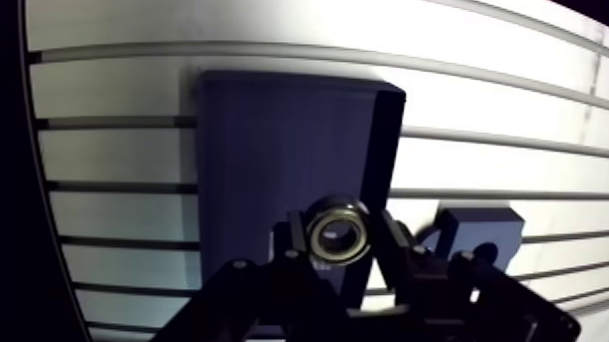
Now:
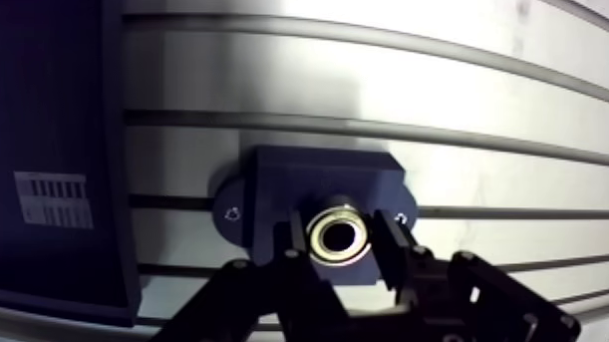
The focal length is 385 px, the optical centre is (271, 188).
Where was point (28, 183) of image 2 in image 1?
hidden
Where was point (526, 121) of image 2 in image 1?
[581, 180]
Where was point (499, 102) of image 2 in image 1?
[568, 172]
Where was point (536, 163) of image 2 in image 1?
[583, 204]
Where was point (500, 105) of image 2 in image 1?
[568, 173]
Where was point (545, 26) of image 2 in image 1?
[597, 122]
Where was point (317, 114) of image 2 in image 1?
[480, 188]
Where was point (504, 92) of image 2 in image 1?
[571, 165]
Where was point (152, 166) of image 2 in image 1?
hidden
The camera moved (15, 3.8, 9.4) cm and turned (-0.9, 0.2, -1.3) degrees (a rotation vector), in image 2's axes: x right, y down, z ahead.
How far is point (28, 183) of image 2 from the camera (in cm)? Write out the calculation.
Same point in image 1: hidden, so can't triangulate
Depth by eye ≈ 19.3 cm
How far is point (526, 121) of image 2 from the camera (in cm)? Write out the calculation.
Same point in image 1: (581, 180)
Lens distortion: too large to triangulate
Depth by eye ≈ 20.1 cm
